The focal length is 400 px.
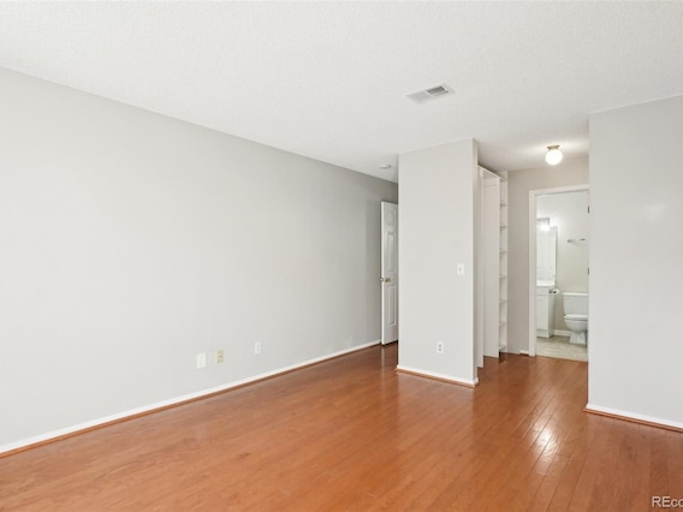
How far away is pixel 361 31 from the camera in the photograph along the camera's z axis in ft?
7.04

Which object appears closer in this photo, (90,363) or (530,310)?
(90,363)

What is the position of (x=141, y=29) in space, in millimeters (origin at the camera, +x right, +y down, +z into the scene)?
(-1065, -1206, 2154)

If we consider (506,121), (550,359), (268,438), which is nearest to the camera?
(268,438)

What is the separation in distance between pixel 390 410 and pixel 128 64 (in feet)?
10.3

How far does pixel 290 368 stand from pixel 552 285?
461 cm

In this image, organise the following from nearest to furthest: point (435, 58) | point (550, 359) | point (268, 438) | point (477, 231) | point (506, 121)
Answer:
1. point (435, 58)
2. point (268, 438)
3. point (506, 121)
4. point (477, 231)
5. point (550, 359)

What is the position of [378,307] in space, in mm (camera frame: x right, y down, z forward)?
(536, 745, 5870)

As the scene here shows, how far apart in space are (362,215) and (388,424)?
311 cm

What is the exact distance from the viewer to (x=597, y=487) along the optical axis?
2.20m

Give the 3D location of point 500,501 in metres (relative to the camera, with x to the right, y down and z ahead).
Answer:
(0.83, 1.27, 2.08)

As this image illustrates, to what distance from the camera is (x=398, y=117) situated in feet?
11.3

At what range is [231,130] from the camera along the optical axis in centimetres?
380

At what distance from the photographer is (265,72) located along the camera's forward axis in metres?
2.63

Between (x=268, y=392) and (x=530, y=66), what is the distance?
3382mm

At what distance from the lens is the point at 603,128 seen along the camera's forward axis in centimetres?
324

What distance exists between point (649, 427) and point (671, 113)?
2.33 meters

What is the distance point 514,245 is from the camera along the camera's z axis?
214 inches

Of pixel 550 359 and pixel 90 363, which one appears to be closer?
pixel 90 363

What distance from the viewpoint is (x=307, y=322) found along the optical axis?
15.6ft

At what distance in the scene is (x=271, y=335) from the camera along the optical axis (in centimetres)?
434

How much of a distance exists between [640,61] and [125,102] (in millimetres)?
3572

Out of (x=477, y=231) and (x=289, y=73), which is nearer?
(x=289, y=73)
